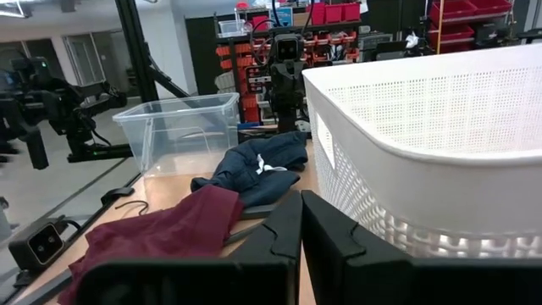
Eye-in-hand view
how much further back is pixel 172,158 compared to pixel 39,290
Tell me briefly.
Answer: In this image, pixel 172,158 is behind pixel 39,290 by roughly 28.8 centimeters.
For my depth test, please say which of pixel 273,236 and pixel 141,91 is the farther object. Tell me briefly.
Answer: Measured from the camera, the farther of pixel 273,236 and pixel 141,91 is pixel 141,91.
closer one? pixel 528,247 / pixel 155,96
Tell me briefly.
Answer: Checking pixel 528,247 against pixel 155,96, the one with less depth is pixel 528,247.
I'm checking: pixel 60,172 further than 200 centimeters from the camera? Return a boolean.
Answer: true
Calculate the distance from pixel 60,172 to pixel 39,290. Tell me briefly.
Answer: A string stretched from pixel 60,172 to pixel 39,290 would measure 358.5 centimeters.
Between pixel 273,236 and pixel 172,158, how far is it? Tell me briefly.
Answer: distance from pixel 172,158 to pixel 273,236 is roughly 58.8 centimeters
